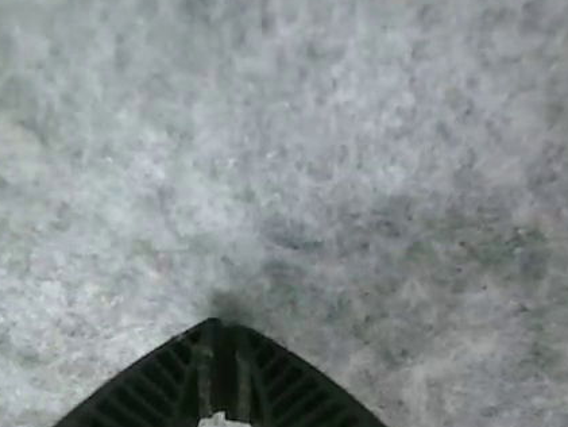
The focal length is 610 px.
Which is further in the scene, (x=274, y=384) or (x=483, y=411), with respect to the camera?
(x=483, y=411)

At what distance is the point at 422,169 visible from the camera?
0.362ft

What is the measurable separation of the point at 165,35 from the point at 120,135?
0.02m

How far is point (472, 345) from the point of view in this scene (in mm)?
123

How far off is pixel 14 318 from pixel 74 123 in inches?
1.71

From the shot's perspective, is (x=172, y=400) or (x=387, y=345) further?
(x=387, y=345)

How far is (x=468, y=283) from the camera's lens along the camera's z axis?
118 millimetres

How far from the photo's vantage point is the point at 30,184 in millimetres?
111

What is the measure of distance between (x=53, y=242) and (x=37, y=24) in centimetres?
3.9

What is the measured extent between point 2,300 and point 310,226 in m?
0.06

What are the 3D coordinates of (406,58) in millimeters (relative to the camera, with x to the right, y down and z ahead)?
(20, -26, 104)

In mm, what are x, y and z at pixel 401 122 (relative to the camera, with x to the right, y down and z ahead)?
(20, -16, 107)

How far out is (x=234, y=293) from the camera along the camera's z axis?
0.12 metres

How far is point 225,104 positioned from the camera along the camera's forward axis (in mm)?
105

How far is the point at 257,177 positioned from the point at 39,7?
45mm

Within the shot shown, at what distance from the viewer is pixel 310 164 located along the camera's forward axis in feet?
0.36

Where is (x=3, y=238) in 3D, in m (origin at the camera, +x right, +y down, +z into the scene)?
(-0.053, 0.005, 0.115)

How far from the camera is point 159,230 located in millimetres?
114

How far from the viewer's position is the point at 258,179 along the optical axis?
110 millimetres

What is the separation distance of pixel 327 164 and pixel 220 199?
0.02 metres
